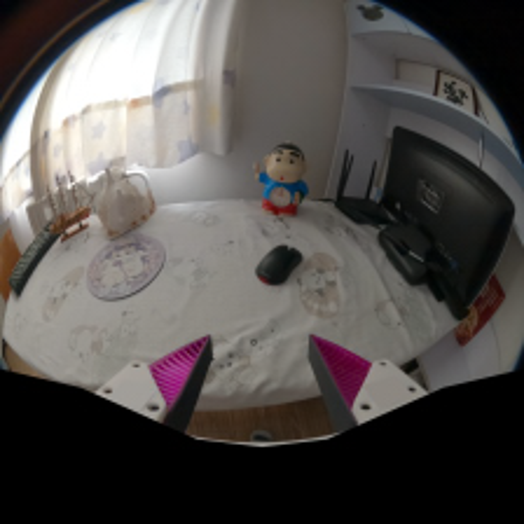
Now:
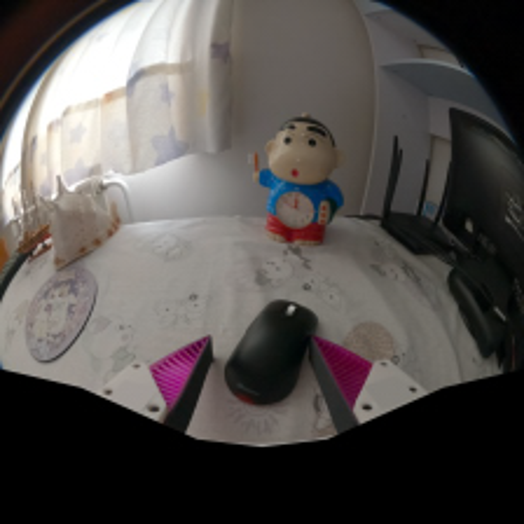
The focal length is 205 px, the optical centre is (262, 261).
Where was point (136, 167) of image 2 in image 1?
[164, 163]
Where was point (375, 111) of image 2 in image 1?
[340, 121]
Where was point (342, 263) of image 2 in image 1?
[307, 226]
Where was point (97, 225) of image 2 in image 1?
[143, 206]
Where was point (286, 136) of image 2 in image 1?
[277, 157]
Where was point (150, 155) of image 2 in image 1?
[176, 155]
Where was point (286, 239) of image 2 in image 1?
[275, 213]
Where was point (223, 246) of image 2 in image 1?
[239, 217]
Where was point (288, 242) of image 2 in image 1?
[276, 214]
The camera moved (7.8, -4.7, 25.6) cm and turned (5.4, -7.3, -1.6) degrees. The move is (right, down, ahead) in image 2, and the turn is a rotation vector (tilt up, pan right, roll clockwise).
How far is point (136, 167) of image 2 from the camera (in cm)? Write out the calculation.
In image 1: (164, 163)
Lens distortion: too large to triangulate
Estimated depth ~ 43.3 cm
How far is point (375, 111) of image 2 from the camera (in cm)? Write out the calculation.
In image 1: (340, 121)
Lens distortion: too large to triangulate
Estimated depth ~ 44.5 cm
